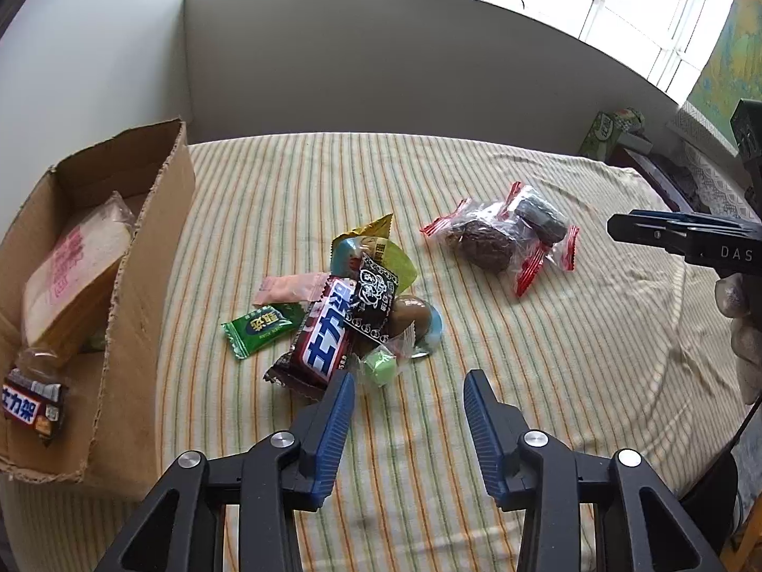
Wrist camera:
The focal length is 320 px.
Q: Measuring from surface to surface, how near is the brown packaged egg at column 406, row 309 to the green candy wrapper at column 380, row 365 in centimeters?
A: 1.3
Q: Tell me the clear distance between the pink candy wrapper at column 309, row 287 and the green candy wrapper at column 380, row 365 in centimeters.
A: 4.0
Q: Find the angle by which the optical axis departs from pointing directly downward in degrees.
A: 38
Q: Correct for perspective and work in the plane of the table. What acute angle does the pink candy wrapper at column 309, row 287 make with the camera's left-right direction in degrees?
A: 11
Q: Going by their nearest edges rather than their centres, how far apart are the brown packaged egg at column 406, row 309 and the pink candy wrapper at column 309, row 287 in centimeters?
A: 3.7
